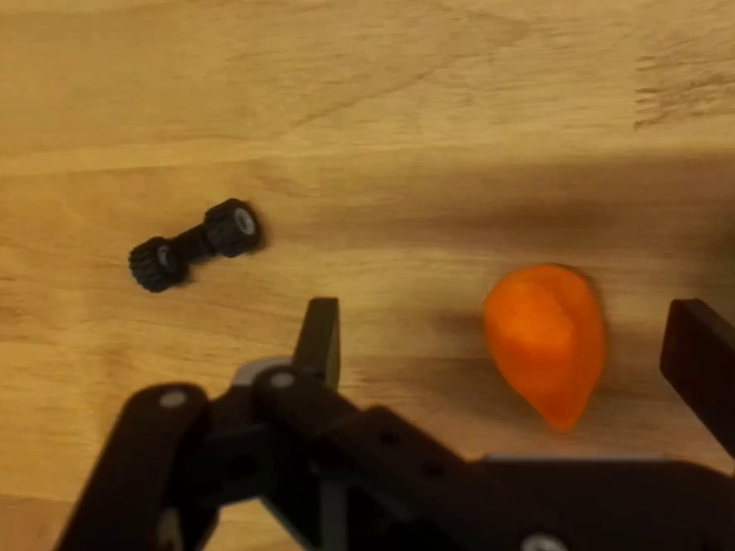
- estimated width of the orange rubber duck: 3.8cm
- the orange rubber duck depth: 18.0cm
